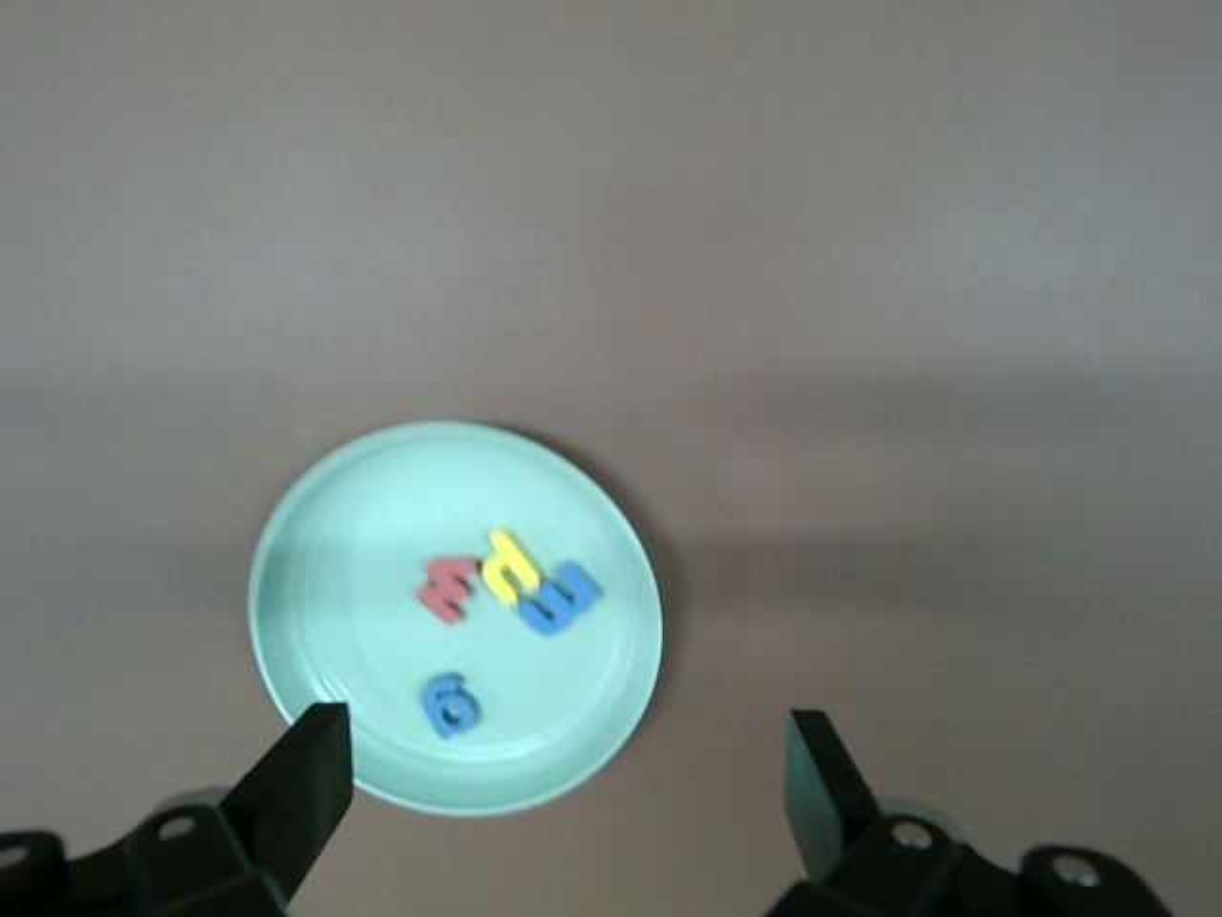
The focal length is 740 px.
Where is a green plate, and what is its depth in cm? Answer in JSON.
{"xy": [405, 497], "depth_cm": 36.5}
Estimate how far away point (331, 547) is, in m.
0.371
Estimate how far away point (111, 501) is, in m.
0.375
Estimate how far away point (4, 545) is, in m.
0.381
